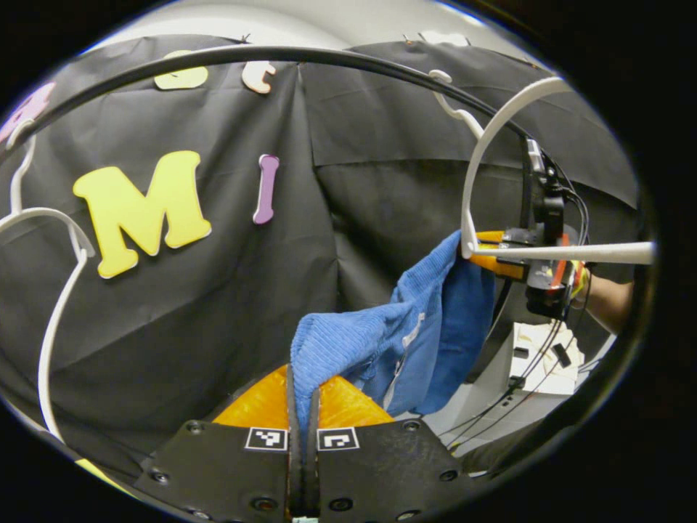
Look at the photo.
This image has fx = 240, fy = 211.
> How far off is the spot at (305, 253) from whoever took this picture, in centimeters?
Depth: 96.7 centimeters.
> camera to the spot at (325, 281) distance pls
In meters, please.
The spot at (325, 281) sits about 1.100 meters away.
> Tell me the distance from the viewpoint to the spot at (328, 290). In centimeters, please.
Maybe 112.9 centimeters.
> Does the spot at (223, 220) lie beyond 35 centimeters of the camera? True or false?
True
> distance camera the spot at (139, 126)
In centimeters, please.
Roughly 28.1 centimeters.
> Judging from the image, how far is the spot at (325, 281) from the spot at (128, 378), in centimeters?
approx 93.4 centimeters
